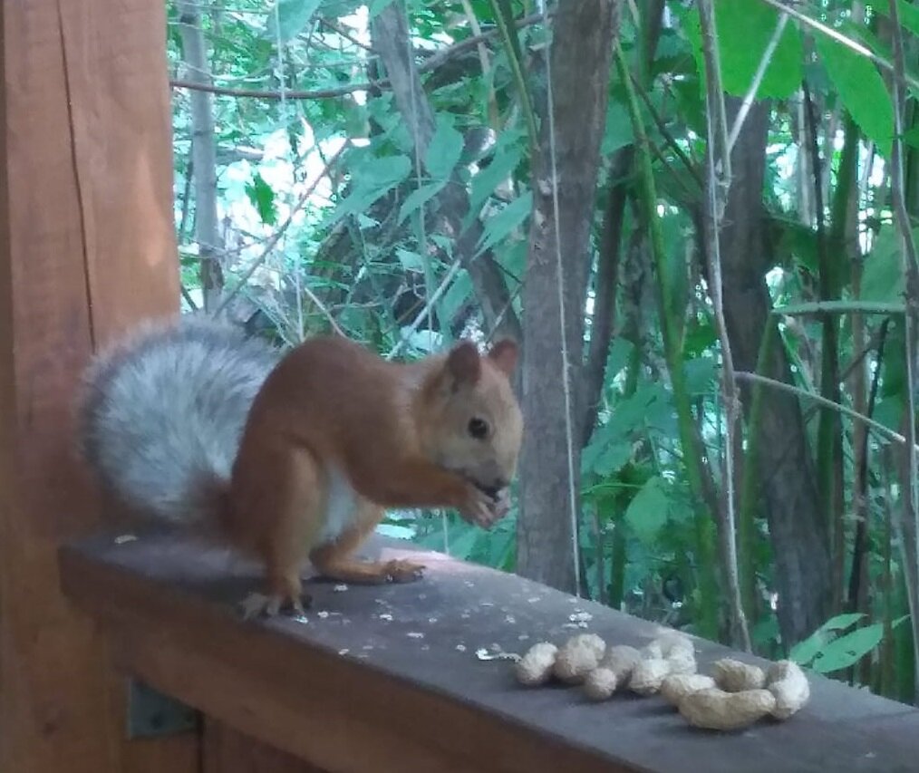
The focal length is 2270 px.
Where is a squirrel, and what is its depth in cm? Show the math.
Pixel: (298, 445)
Edges: (77, 430), (515, 456)
Size in pixels = √((515 − 77)² + (456 − 430)²) = 439 px
Actual size ≈ 21.0 cm
Depth = focal length × actual size ÷ size in pixels = 2270 × 21.0 ÷ 439 = 108.6 cm
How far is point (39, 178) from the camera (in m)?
1.142
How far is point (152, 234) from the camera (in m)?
1.178
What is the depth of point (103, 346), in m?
1.163
